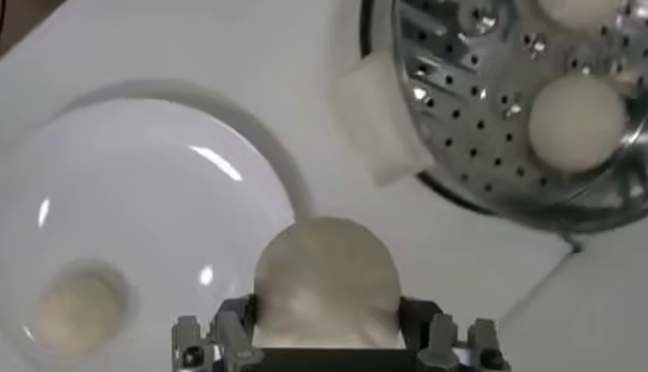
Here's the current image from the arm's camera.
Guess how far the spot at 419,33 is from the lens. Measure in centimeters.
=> 36.1
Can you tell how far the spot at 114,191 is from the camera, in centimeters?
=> 45.1
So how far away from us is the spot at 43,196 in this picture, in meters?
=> 0.432
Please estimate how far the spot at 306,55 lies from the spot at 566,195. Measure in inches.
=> 11.3
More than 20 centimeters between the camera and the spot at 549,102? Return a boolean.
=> True
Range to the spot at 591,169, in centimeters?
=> 38.9
